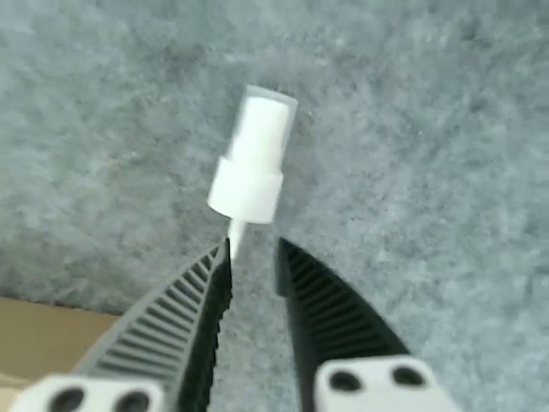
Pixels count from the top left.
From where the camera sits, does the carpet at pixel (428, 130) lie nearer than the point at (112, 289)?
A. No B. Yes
B

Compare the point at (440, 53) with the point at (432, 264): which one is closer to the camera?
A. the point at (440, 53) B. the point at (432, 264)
A

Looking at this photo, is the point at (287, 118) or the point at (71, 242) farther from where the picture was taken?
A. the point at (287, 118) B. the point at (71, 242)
B

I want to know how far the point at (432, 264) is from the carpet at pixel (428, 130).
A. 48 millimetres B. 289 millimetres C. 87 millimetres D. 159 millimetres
A

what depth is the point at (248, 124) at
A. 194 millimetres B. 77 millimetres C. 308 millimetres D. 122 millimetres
D

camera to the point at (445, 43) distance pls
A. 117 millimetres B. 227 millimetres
A

